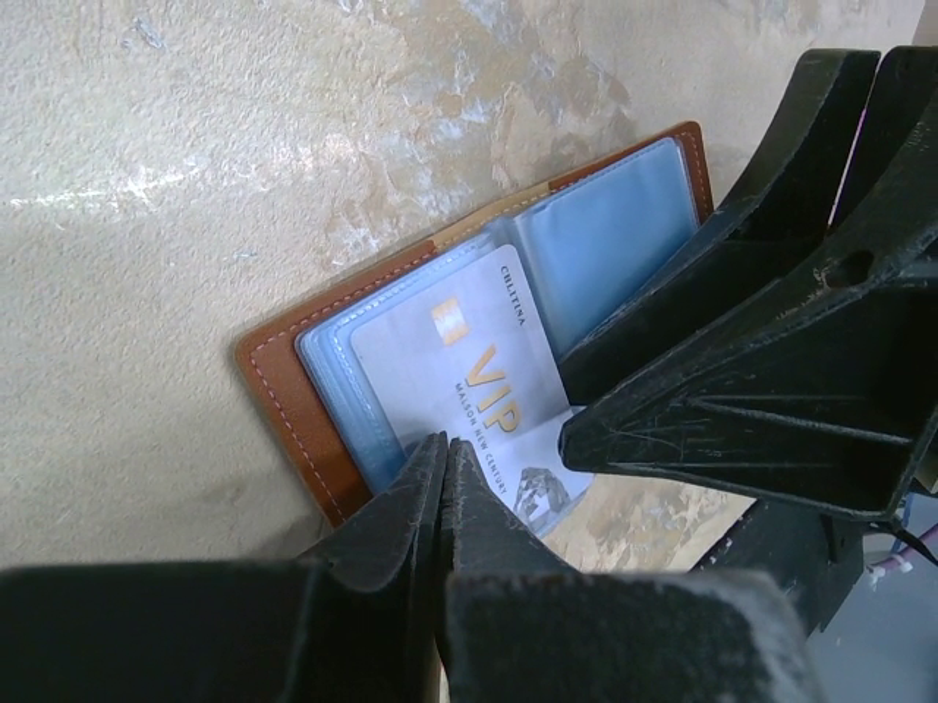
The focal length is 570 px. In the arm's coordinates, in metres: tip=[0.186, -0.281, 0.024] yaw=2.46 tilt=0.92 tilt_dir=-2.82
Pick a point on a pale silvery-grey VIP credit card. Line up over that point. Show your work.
Pale silvery-grey VIP credit card: pixel (458, 359)
Spot straight below the gripper: (419, 439)
Gap right in the image ≈ 0.005 m
Gap up in the image ≈ 0.022 m
Image right, in the arm's axes = (cos(yaw), sin(yaw)) = (cos(2.46), sin(2.46)) = (-0.777, 0.630)
Image up, in the arm's axes = (-sin(yaw), cos(yaw)) = (-0.630, -0.777)
Move = gap right × image right + gap up × image up = 0.005 × (-0.777, 0.630) + 0.022 × (-0.630, -0.777) = (-0.018, -0.014) m
New position = tip + move = (0.186, -0.281) + (-0.018, -0.014) = (0.168, -0.295) m
Length of the move = √((-0.018)² + (-0.014)²) = 0.023 m
Already lined up (within 0.02 m)? 0.023 ≥ 0.02, so no
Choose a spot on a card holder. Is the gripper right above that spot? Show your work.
Card holder: pixel (271, 366)
Spot straight below the gripper: (419, 439)
Gap right in the image ≈ -0.042 m
Gap up in the image ≈ 0.023 m
Image right, in the arm's axes = (cos(yaw), sin(yaw)) = (cos(2.46), sin(2.46)) = (-0.777, 0.630)
Image up, in the arm's axes = (-sin(yaw), cos(yaw)) = (-0.630, -0.777)
Move = gap right × image right + gap up × image up = -0.042 × (-0.777, 0.630) + 0.023 × (-0.630, -0.777) = (0.018, -0.044) m
New position = tip + move = (0.186, -0.281) + (0.018, -0.044) = (0.204, -0.325) m
Length of the move = √(0.018² + (-0.044)²) = 0.048 m
Lined up (within 0.02 m)? 0.048 ≥ 0.02, so no
